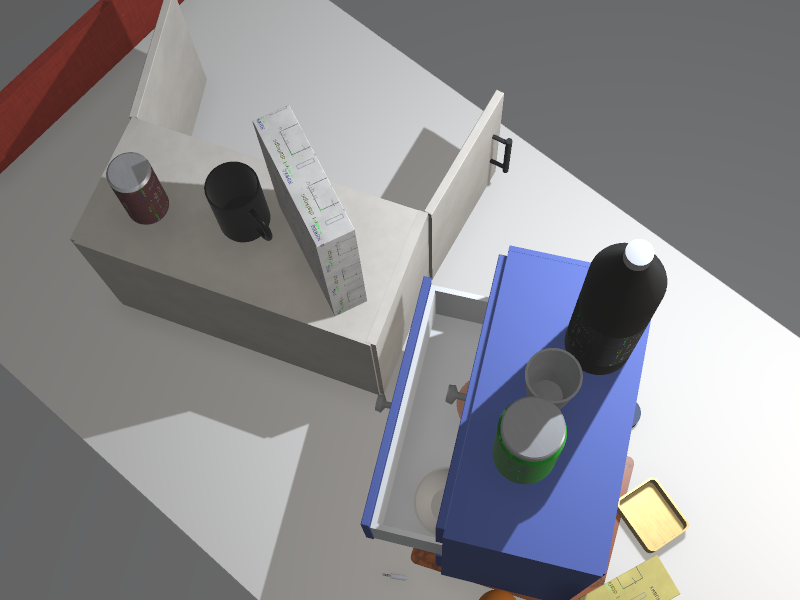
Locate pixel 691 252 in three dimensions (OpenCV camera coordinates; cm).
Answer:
(73.3, -11.9, 273.3)

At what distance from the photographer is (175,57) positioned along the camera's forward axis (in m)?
1.887

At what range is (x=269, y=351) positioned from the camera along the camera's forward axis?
6.122 feet

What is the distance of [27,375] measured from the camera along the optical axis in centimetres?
190.1

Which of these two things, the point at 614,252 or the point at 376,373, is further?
the point at 376,373

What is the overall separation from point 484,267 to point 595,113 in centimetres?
109.3

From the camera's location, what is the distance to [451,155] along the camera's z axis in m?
2.021

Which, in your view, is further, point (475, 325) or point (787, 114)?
point (787, 114)

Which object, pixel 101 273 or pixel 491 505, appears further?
pixel 101 273

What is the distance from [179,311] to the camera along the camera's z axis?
1.836m

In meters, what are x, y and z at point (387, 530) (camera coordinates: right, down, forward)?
(-0.018, 0.324, 1.529)

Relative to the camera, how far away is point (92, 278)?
1960 mm

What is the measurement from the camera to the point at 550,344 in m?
1.426

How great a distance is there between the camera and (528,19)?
298.2 centimetres

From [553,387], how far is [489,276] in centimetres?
55.8

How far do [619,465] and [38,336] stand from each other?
108.2cm

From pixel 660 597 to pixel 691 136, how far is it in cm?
166.8

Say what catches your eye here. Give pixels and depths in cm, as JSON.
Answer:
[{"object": "can", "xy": [137, 188], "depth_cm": 157.0}, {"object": "bottle", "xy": [615, 306], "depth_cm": 118.6}]
